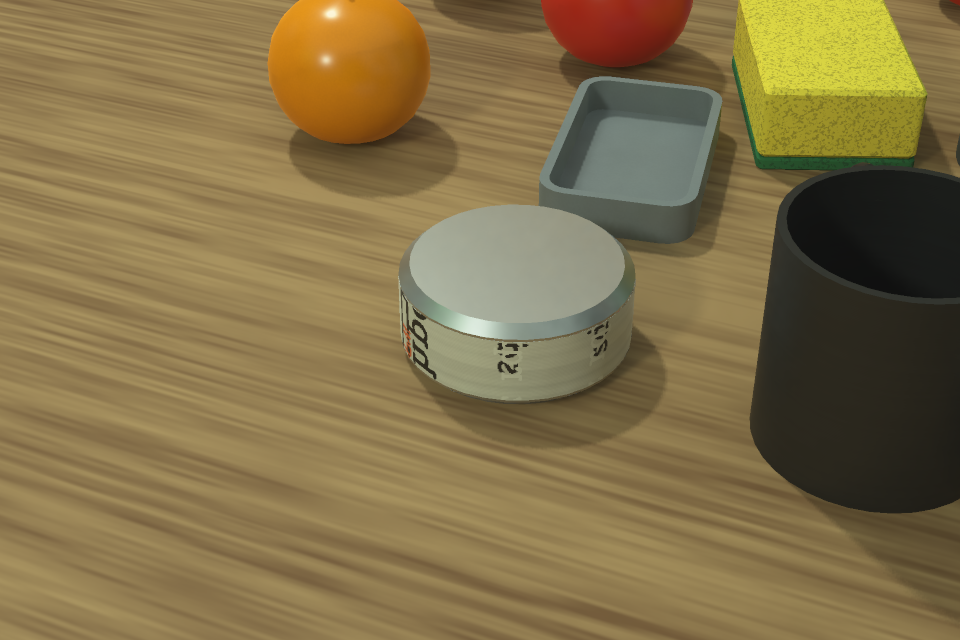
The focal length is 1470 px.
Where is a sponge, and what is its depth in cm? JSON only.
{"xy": [826, 84], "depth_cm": 63.0}
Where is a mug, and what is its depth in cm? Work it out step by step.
Position in the image: (861, 349)
Opposite edges: (855, 165), (855, 508)
Span in the image = 508 - 165 = 343 px
Actual span ≈ 11.2 cm
Distance = focal length × actual span / span in the image = 1470 × 11.2 / 343 = 48.0 cm
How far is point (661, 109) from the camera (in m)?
0.682
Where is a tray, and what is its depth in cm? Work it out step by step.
Position in the image: (634, 157)
Opposite edges: (557, 136), (708, 175)
Span in the image = √((708 - 557)² + (175 - 136)²) = 156 px
Actual span ≈ 6.9 cm
Distance = focal length × actual span / span in the image = 1470 × 6.9 / 156 = 65.0 cm
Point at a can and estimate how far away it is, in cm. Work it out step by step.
Position in the image: (516, 303)
Opposite edges: (399, 304), (633, 304)
Span in the image = 633 - 399 = 234 px
Actual span ≈ 8.2 cm
Distance = focal length × actual span / span in the image = 1470 × 8.2 / 234 = 51.5 cm
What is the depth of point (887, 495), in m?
0.466
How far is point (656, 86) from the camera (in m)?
0.676
